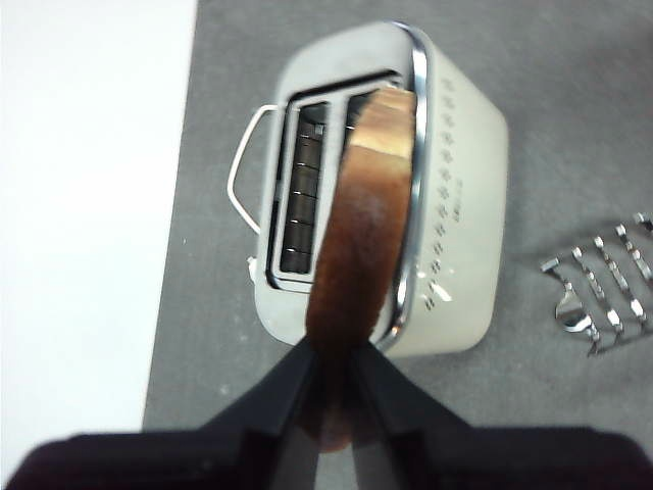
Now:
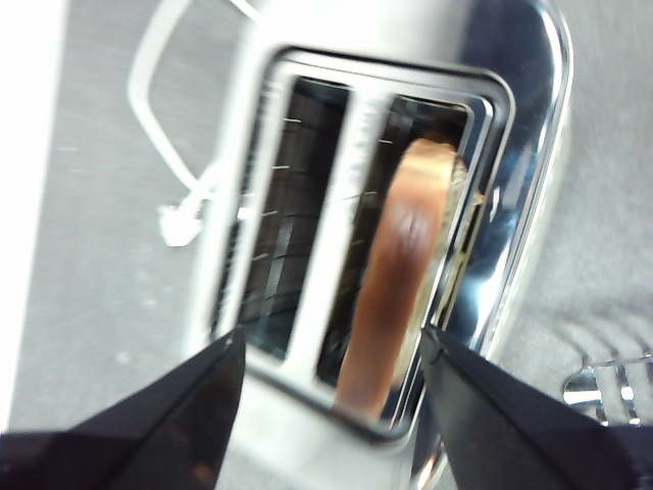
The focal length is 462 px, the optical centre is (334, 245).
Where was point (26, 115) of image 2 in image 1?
[154, 221]
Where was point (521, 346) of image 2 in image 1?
[516, 289]
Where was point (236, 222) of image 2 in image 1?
[275, 199]
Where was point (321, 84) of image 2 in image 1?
[313, 108]
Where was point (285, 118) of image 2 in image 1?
[297, 133]
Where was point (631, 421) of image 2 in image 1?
[615, 325]
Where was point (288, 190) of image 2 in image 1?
[306, 179]
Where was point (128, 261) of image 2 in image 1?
[225, 311]
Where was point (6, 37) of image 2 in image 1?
[141, 169]
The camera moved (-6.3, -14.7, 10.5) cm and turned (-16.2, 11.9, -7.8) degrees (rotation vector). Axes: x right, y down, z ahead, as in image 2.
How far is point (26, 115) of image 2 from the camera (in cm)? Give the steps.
Same point in image 1: (154, 221)
Lens distortion: small
Corrected for the turn = (154, 221) rotated by (16.2, -11.9, 7.8) degrees = (29, 36)
Parallax in y = 36 − 115 = -79 px
Pixels from centre = 36 − 245 = -209 px
Depth = (focal length × move down − pixels from centre × move ahead) / parallax = (462 × (-14.7) − (-209) × 10.5) / (-79) = (-6791.4 − (-2194.5)) / (-79) = -4596.9 / (-79) = 58.2 cm
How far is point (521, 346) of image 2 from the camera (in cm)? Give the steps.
Same point in image 1: (516, 289)
Lens distortion: small
Corrected for the turn = (516, 289) rotated by (16.2, -11.9, 7.8) degrees = (414, 175)
Parallax in y = 175 − 346 = -171 px
Pixels from centre = 175 − 245 = -70 px
Depth = (focal length × move down − pixels from centre × move ahead) / parallax = (462 × (-14.7) − (-70) × 10.5) / (-171) = (-6791.4 − (-735)) / (-171) = -6056.4 / (-171) = 35.4 cm
